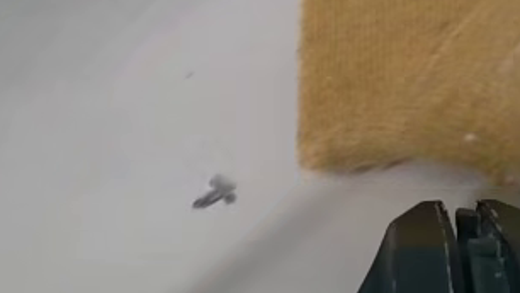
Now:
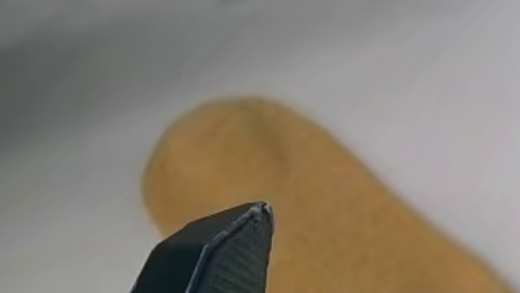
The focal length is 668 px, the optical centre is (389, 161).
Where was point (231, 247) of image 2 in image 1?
on the gripper
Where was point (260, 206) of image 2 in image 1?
on the gripper
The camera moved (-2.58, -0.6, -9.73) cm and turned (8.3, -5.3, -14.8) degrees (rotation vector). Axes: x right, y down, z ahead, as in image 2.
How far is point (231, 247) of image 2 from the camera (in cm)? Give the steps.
Same point in image 1: it moves with the camera, so can't triangulate
Depth by eye ≈ 8.4 cm
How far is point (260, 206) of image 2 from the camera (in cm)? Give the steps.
Same point in image 1: it moves with the camera, so can't triangulate
Depth by eye ≈ 10.1 cm
